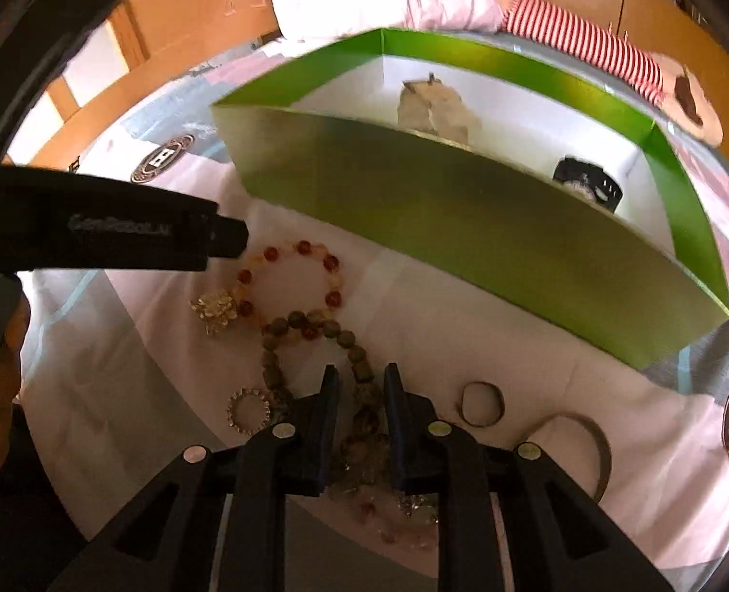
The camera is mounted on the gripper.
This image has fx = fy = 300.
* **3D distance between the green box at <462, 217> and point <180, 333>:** 0.15 m.
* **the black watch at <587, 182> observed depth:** 0.13 m.
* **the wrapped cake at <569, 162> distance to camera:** No wrapped cake in this image.
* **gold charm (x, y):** <216, 309>
